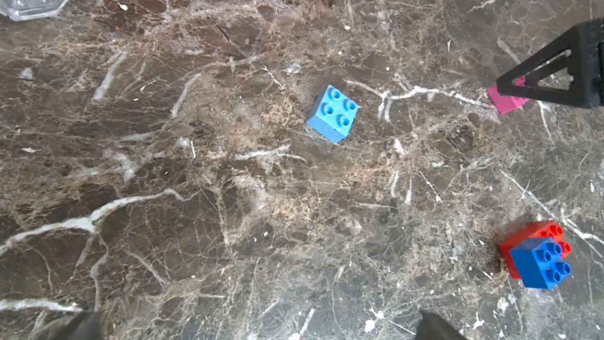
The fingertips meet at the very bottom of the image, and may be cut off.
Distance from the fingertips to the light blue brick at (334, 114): 19.5 cm.
